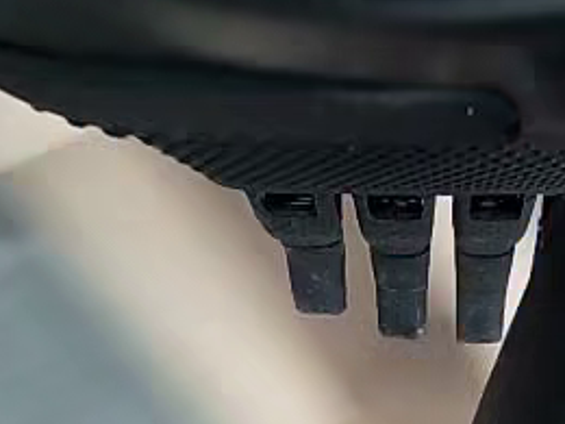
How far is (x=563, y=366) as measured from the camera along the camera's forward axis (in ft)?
0.176

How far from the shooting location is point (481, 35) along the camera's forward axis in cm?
5.4

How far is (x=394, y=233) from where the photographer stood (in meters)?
0.135

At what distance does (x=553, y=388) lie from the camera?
55 millimetres

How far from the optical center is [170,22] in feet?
0.202

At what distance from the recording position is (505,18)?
52mm

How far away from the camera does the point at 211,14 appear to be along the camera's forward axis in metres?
0.060

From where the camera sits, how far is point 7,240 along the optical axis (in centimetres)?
66.2

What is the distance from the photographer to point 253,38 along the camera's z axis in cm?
6.0
